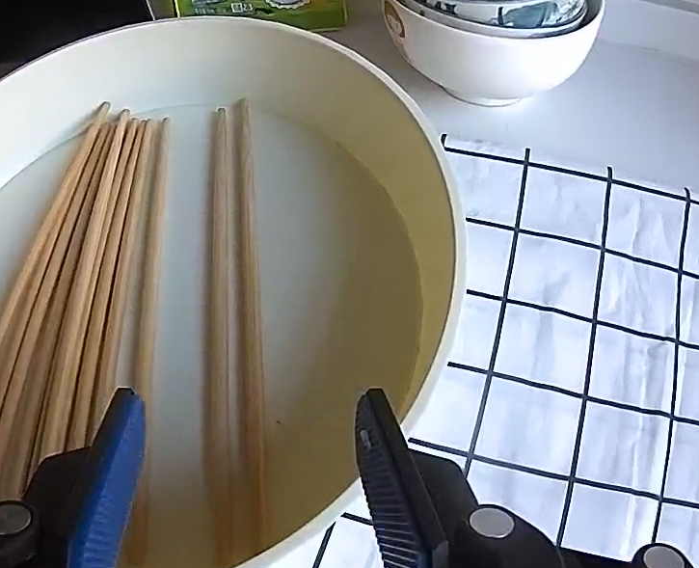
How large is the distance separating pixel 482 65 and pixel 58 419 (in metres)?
0.271

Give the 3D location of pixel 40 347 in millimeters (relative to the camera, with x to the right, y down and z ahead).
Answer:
(-142, 30, 247)

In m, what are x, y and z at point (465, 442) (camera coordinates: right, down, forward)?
(0.051, 0.068, 0.248)

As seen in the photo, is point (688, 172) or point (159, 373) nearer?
point (159, 373)

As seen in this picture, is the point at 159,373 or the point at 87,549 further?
the point at 159,373

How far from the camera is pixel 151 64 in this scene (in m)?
0.305

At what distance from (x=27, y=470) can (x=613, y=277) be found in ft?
0.953

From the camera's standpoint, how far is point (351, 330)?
25.2cm

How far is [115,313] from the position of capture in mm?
255

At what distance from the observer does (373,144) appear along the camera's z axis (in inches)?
11.07

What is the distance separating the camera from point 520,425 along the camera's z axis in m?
0.250

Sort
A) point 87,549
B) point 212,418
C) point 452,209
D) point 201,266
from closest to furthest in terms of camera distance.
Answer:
point 87,549, point 452,209, point 212,418, point 201,266

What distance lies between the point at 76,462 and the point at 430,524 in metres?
0.056

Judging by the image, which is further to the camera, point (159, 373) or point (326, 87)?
point (326, 87)

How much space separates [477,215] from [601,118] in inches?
5.12

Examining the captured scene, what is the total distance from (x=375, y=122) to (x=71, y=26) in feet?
0.857

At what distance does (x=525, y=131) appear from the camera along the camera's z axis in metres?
0.346

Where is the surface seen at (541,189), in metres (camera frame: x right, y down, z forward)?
(0.103, -0.049, 0.302)

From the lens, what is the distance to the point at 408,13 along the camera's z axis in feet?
0.948

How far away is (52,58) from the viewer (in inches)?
11.20

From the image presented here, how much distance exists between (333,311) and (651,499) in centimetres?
16.9

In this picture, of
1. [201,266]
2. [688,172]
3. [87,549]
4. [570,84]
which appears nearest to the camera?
[87,549]

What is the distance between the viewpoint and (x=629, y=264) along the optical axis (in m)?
0.284
